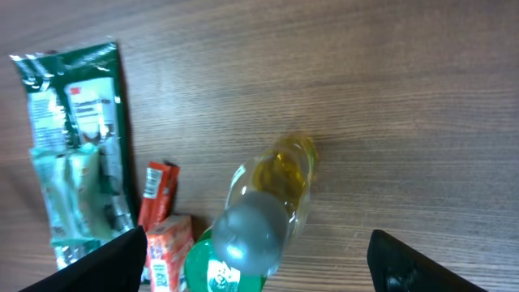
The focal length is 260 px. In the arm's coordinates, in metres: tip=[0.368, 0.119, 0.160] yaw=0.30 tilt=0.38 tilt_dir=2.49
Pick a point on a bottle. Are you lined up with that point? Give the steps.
Bottle: at (258, 225)
Where the gripper would land: (261, 232)
Error right in the picture ~ -0.002 m
Error up in the picture ~ 0.002 m
Picture right, in the arm's axes = (cos(yaw), sin(yaw)) = (cos(0.30), sin(0.30)) = (0.955, 0.296)
Picture up, in the arm's axes = (-sin(yaw), cos(yaw)) = (-0.296, 0.955)
Move = error right * picture right + error up * picture up = -0.002 * (0.955, 0.296) + 0.002 * (-0.296, 0.955) = (-0.003, 0.001) m
Goal = tip + move = (0.368, 0.119) + (-0.003, 0.001) = (0.365, 0.120) m
Length of the move = sqrt((-0.003)**2 + 0.001**2) = 0.003 m
Lined up (within 0.02 m)? 0.003 < 0.02, so yes
